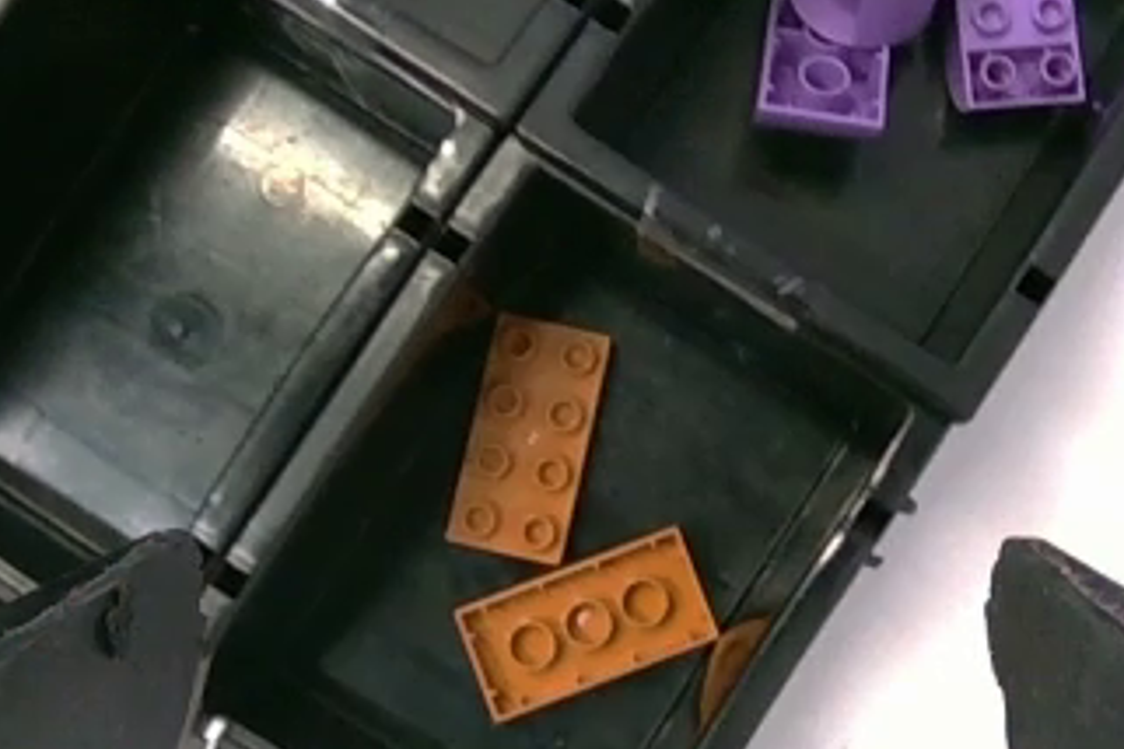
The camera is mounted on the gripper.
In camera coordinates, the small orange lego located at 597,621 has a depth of 37.0 centimeters.
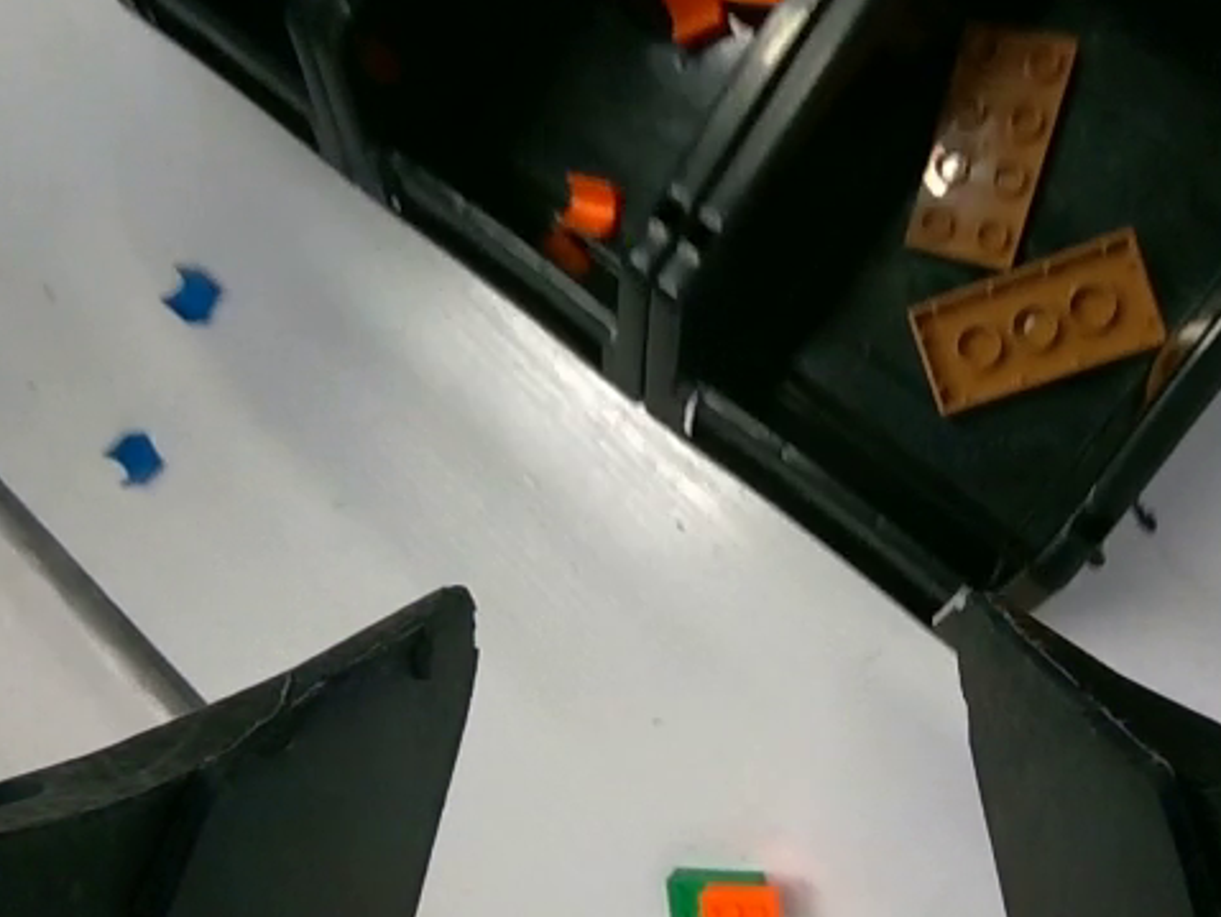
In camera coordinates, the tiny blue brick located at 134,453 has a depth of 40.1 centimeters.
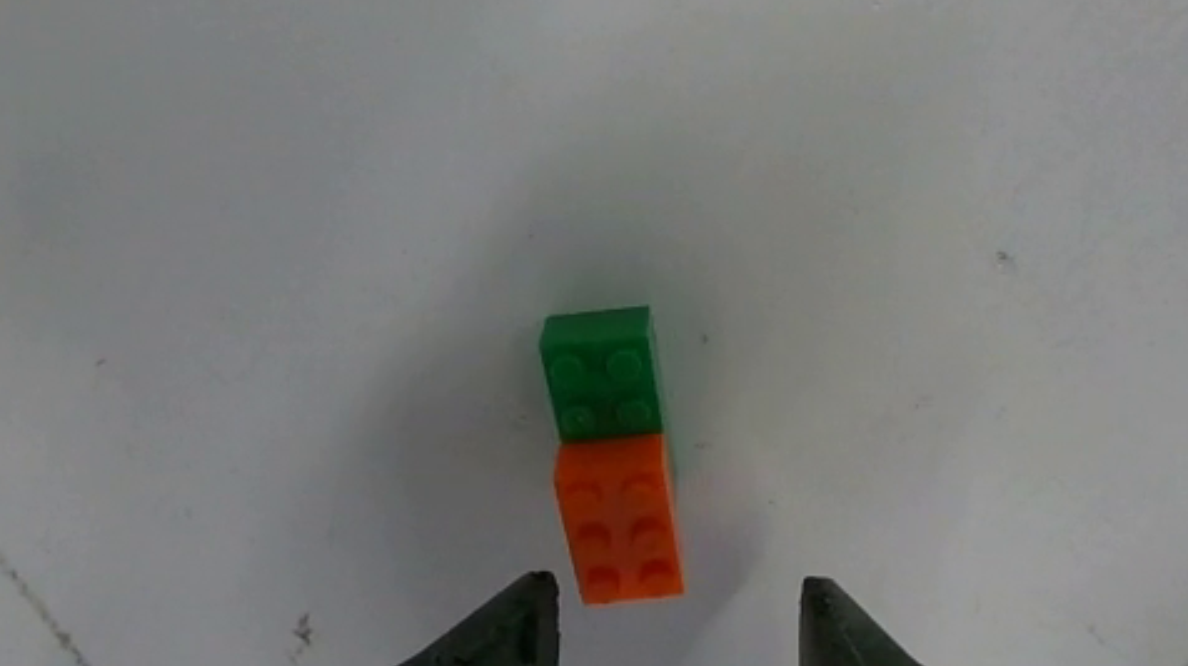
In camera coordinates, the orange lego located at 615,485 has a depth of 14.0 centimeters.
